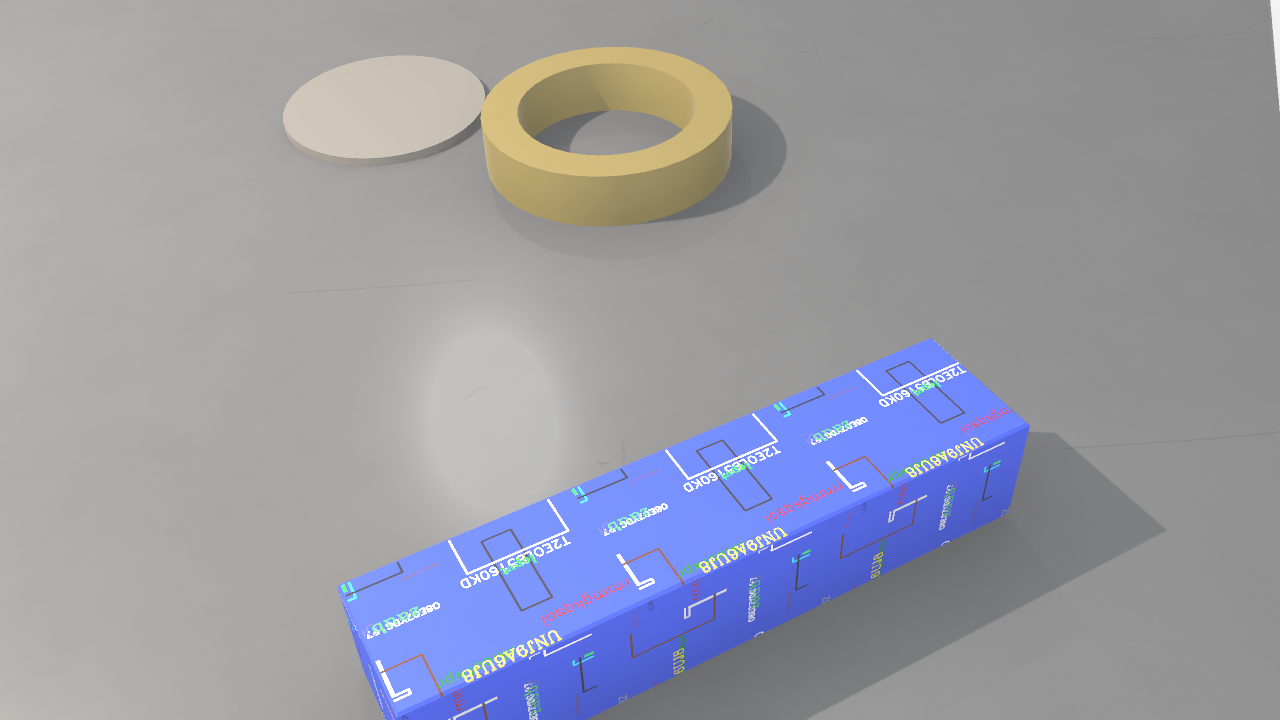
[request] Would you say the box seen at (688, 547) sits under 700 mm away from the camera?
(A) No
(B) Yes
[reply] B
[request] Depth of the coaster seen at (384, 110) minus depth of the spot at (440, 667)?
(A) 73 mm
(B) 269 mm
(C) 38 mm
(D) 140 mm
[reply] B
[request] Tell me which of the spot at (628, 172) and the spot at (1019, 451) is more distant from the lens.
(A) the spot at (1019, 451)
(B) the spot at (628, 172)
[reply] B
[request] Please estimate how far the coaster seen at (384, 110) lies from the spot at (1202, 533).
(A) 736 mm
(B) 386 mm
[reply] B
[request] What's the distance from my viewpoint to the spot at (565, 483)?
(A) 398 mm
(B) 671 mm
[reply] A
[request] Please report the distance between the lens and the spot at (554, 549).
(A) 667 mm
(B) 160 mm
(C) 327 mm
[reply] C
